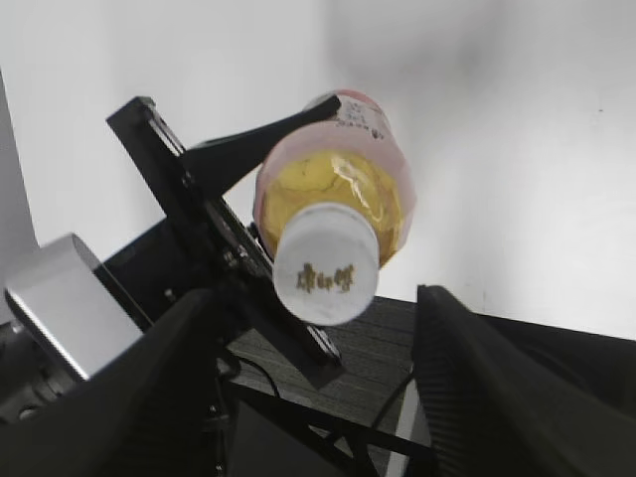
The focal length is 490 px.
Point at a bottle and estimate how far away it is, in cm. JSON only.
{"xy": [339, 194], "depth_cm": 15.0}
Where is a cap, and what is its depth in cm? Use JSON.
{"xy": [327, 264], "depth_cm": 12.8}
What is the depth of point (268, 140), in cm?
20.4
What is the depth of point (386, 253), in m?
0.163
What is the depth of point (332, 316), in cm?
13.1
